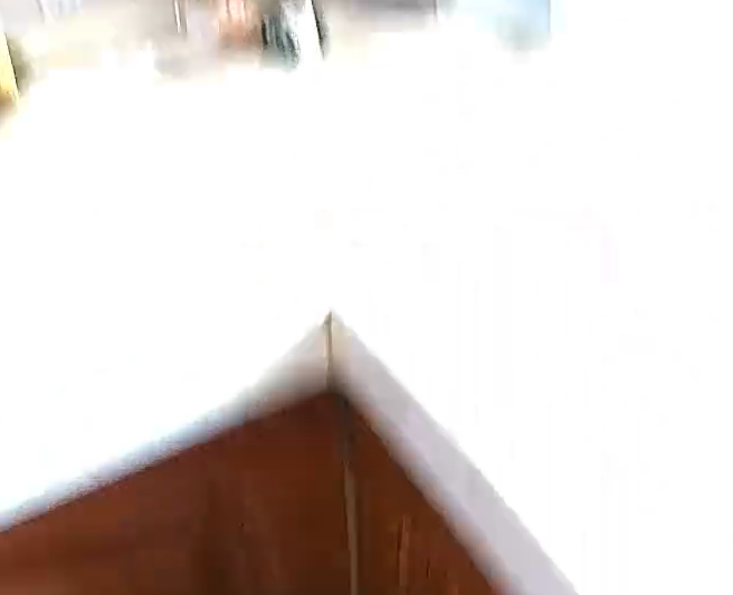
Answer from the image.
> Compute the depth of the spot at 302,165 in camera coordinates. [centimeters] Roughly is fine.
The spot at 302,165 is at a depth of 36 cm.
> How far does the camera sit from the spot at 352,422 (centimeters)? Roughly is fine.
The estimated depth of the spot at 352,422 from the camera is 30 cm.
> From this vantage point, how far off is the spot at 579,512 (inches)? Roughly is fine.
From where the picture was taken, the spot at 579,512 is about 7 in away.
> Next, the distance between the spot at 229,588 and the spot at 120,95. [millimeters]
The spot at 120,95 lies at a distance from the spot at 229,588 of about 382 mm.
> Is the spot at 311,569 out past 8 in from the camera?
Yep
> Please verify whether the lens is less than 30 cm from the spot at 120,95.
Nope
